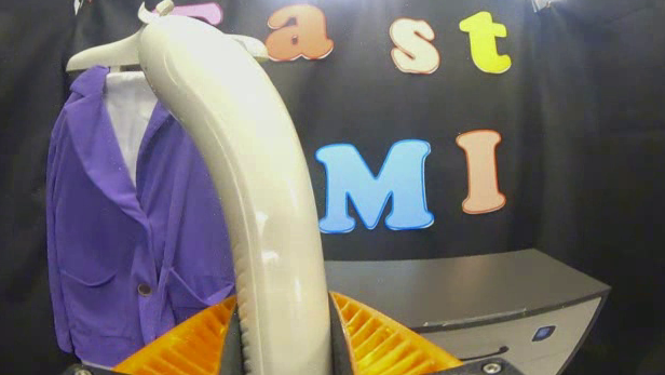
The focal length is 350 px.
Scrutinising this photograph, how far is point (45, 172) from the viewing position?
86.9 cm

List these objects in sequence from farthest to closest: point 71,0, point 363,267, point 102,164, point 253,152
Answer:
1. point 71,0
2. point 363,267
3. point 102,164
4. point 253,152

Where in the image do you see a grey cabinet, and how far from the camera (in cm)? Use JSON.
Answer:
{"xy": [478, 302], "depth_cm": 53.4}

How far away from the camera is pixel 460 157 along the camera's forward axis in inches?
43.24

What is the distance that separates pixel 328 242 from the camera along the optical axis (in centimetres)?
107.6

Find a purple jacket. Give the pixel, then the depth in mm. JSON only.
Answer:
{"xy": [111, 225], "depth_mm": 451}

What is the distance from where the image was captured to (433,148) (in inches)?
43.08

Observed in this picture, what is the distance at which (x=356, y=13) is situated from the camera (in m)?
1.083

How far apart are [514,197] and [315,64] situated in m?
0.844

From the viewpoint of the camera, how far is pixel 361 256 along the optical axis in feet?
3.551

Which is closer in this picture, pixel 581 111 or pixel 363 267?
pixel 363 267

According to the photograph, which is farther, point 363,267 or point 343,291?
point 363,267

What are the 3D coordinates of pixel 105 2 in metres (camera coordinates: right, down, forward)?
(-0.858, -0.793, 0.967)

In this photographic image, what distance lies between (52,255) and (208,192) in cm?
32.2

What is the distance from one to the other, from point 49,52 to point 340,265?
121.6 cm

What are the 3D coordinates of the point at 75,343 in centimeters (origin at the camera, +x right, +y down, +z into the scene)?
(-41.1, 32.6, 42.5)

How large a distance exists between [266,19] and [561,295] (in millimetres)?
1210

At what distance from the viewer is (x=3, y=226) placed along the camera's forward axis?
685mm

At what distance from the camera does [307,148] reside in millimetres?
1074

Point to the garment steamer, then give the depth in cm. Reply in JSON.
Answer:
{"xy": [256, 204], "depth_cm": 11.2}

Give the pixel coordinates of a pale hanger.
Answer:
[106,54]
